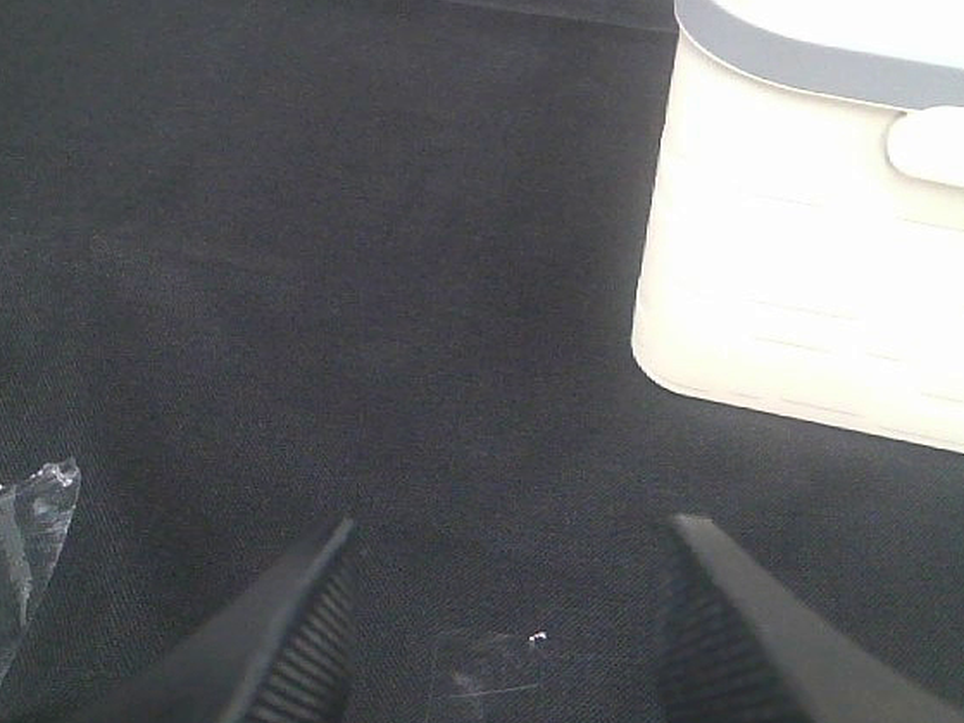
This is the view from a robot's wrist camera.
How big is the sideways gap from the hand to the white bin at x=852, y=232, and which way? 13.4 centimetres to the right.
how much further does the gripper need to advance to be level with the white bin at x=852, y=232 21.6 centimetres.
